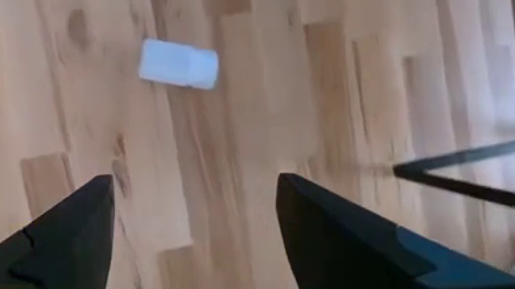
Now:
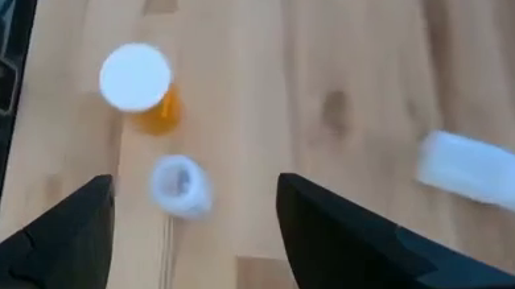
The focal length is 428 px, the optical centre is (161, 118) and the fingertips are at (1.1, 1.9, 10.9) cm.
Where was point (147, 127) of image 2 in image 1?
out of view
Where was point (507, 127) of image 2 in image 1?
[200, 22]
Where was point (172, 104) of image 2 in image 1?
out of view
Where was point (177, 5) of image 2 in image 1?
out of view
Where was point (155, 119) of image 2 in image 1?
out of view
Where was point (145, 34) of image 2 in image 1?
out of view
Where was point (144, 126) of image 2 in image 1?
out of view
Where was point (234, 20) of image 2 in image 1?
out of view
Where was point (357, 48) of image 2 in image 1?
out of view
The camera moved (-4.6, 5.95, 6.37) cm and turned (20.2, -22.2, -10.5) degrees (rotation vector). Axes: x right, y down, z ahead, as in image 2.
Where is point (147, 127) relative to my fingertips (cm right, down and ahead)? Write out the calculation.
Match in image 1: out of view, so can't triangulate
Depth by eye ≈ 30.6 cm
Right of the camera = (x - centre x) * depth / focal length = (147 - 161) * 30.6 / 428 = -1.0 cm
Down from the camera = (y - centre y) * depth / focal length = (127 - 118) * 30.6 / 428 = 0.6 cm
Offset = (right, down, depth) - fingertips = (-1.0, 0.6, 30.6) - (1.1, 1.9, 10.9) = (-2.1, -1.3, 19.7) cm
Between the fingers? no
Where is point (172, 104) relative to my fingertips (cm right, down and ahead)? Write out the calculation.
Match in image 1: out of view, so can't triangulate
Depth by eye ≈ 29.0 cm
Right of the camera = (x - centre x) * depth / focal length = (172 - 161) * 29.0 / 428 = 0.7 cm
Down from the camera = (y - centre y) * depth / focal length = (104 - 118) * 29.0 / 428 = -0.9 cm
Offset = (right, down, depth) - fingertips = (0.7, -0.9, 29.0) - (1.1, 1.9, 10.9) = (-0.4, -2.8, 18.1) cm
Between the fingers? no
